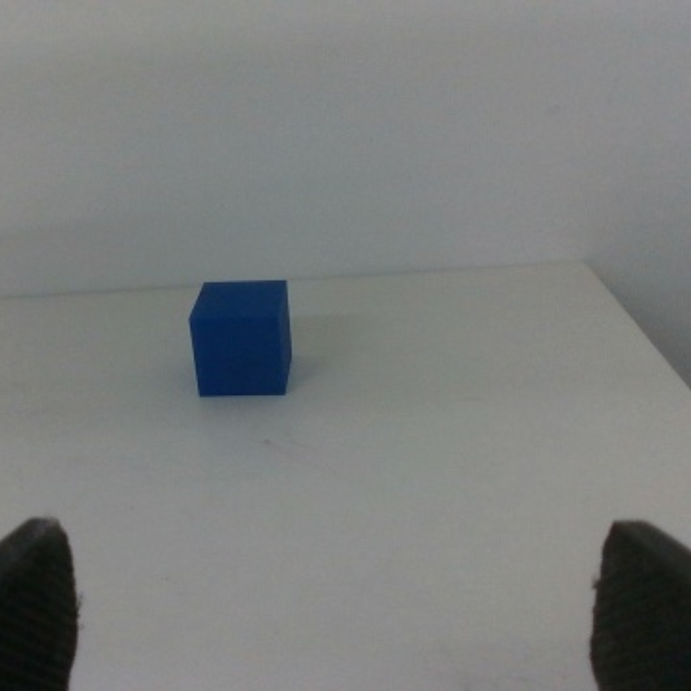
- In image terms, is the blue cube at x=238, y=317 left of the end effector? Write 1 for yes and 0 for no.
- 1
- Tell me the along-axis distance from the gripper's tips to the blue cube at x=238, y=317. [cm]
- 34.3 cm in the pointing direction.
